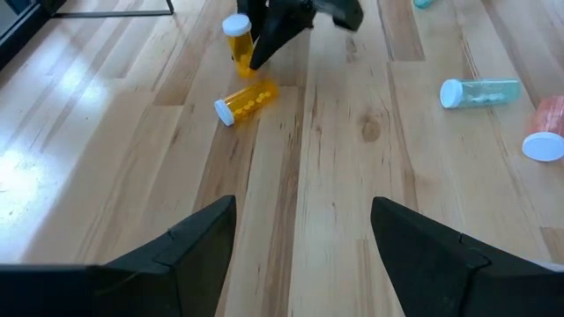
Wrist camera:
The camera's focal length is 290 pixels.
**Distance of the white cap at x=543, y=143 from the gripper fingertips (centimetres)? Round it.**
Roughly 24 cm.

